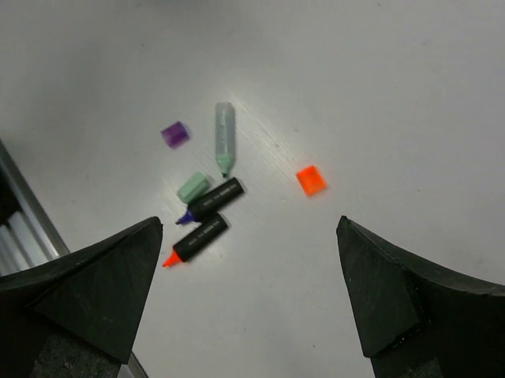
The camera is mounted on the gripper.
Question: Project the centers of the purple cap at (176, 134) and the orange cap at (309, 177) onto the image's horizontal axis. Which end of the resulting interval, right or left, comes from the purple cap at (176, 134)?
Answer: Left.

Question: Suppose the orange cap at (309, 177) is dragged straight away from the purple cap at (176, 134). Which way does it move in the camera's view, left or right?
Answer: Right.

